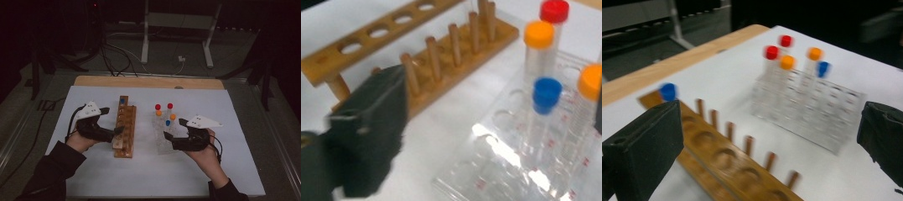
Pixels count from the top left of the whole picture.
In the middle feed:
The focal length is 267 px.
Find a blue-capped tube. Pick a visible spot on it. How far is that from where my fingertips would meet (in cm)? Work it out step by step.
Where the fingertips would meet: pixel (496, 82), depth ~ 11.2 cm
Blue-capped tube: pixel (546, 92), depth ~ 15.3 cm
Forward = object depth - fingertip depth = 15.3 - 11.2 = 4.1 cm
Right of the fingertips ~ 3.2 cm
Down from the fingertips ~ 0.8 cm
Total distance = sqrt(forward**2 + right**2 + down**2) = sqrt(4.1**2 + 3.2**2 + 0.8**2) = 5.3 cm
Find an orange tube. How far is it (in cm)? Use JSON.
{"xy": [590, 81], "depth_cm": 15.1}
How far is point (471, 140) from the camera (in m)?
0.187
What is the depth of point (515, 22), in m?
0.399
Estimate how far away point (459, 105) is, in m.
0.296
